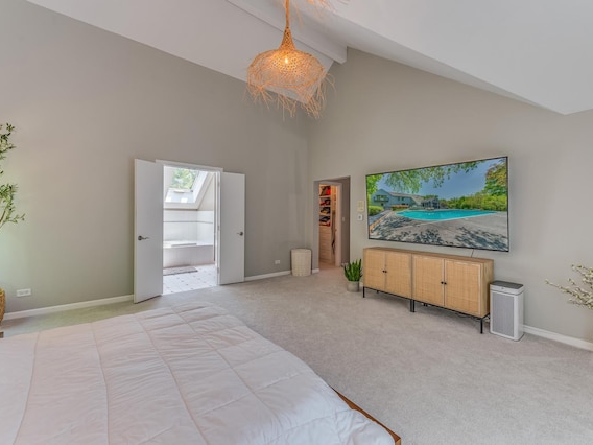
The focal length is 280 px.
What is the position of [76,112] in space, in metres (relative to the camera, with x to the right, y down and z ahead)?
(-2.97, -1.49, 3.86)

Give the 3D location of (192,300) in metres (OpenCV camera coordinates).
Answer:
(-1.56, 1.17, 4.26)

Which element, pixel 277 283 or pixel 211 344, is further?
pixel 277 283

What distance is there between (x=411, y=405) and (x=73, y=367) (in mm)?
2003

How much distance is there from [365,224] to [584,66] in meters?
3.24

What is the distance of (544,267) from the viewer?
2.95 m

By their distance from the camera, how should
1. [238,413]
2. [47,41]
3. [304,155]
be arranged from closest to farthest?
[238,413], [47,41], [304,155]

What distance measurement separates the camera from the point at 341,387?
2.13 meters

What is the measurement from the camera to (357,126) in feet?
16.6

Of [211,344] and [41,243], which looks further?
[41,243]

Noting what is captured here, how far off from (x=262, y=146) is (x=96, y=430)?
5173 millimetres

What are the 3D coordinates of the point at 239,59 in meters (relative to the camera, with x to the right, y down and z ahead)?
(-0.97, -2.81, 4.81)

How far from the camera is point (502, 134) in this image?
3.22 meters

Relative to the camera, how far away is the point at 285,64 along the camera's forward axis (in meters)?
2.25

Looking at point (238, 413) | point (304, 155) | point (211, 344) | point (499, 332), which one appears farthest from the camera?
point (304, 155)

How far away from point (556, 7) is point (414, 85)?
92.6 inches

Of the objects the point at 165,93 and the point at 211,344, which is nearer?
the point at 211,344

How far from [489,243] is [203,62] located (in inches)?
201

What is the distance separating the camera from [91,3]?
3.71 metres

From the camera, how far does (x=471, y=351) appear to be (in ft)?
8.63

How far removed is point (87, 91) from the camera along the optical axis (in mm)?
3920

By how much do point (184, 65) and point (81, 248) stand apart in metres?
3.24

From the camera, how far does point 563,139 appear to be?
279 centimetres
